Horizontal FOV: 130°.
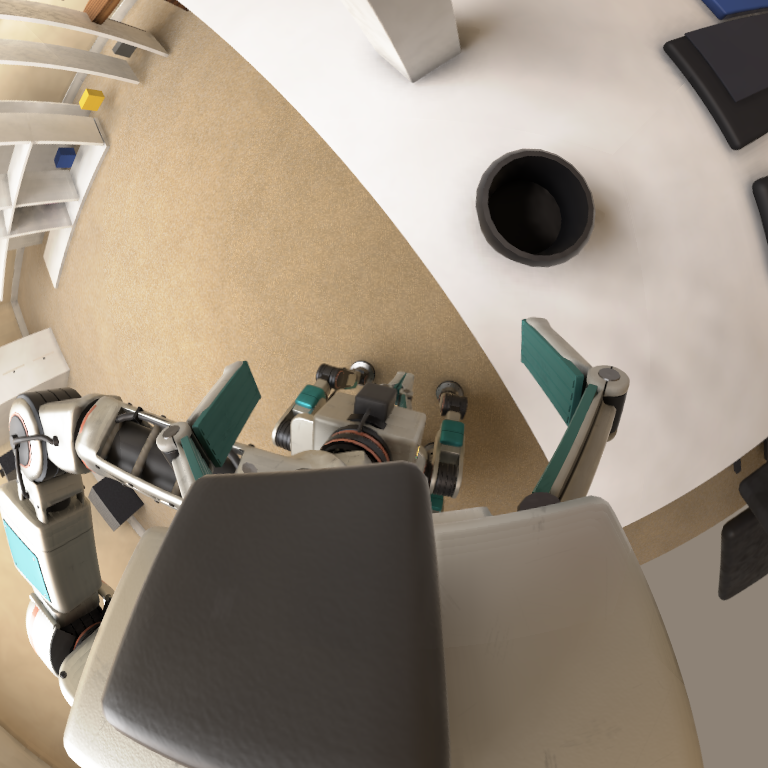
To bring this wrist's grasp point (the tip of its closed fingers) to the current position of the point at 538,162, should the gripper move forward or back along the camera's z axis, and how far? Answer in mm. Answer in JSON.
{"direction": "forward", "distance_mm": 29}

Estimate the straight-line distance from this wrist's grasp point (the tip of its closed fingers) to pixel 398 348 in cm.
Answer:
101.2

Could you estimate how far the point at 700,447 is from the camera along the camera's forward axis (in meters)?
0.32

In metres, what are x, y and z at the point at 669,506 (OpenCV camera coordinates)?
(1.292, 0.554, 1.079)

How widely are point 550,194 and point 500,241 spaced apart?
119 mm

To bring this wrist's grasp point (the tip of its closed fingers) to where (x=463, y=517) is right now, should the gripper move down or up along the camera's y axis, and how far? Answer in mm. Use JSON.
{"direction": "down", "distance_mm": 38}

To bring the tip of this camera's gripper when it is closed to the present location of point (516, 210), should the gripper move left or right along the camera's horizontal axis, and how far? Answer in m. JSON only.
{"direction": "right", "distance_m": 0.128}

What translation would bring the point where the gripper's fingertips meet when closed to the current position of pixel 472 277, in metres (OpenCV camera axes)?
(0.093, -0.099, 0.164)

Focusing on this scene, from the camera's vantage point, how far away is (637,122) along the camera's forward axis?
212mm

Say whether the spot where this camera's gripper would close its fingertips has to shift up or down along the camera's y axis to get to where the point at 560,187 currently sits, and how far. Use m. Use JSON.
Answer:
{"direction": "up", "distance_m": 0.154}

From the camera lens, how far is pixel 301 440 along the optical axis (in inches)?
28.56

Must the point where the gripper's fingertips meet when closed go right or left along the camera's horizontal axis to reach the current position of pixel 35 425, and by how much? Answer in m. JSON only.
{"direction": "left", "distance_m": 0.343}

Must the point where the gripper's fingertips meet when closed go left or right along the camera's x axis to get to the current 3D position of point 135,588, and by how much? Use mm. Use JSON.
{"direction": "left", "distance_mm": 47}

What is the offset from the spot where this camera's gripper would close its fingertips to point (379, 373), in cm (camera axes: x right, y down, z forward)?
(-1.6, -2.5, 106.1)

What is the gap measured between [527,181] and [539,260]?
0.12 metres

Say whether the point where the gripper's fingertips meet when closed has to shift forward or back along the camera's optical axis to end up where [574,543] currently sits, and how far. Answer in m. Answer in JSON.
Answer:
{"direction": "back", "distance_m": 0.130}

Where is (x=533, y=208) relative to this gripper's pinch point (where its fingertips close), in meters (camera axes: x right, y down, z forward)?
(0.144, -0.156, 0.102)

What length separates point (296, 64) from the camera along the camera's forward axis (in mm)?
279

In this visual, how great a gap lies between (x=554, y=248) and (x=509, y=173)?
0.247 ft

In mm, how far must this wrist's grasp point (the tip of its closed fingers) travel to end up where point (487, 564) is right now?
136
